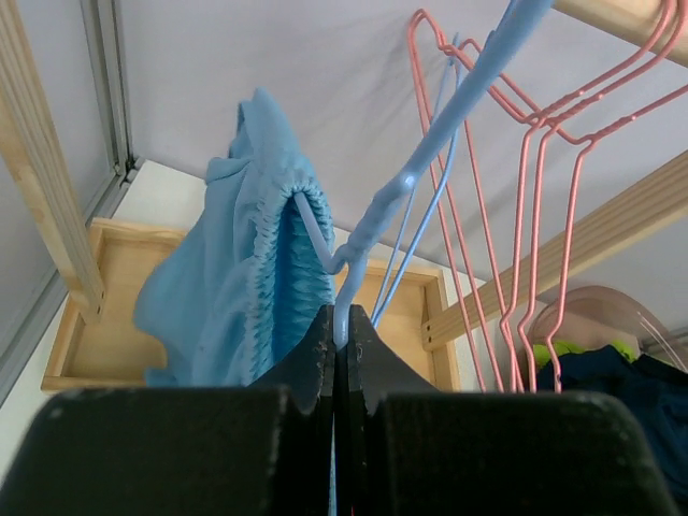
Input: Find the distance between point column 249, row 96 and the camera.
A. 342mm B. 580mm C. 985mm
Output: B. 580mm
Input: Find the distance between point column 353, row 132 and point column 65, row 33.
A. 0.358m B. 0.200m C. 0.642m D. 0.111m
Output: A. 0.358m
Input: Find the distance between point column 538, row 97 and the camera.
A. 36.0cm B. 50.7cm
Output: B. 50.7cm
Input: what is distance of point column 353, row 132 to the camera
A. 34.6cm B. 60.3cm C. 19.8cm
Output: B. 60.3cm
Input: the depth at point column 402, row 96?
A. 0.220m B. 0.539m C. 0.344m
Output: B. 0.539m
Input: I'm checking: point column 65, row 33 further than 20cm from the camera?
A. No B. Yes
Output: B. Yes
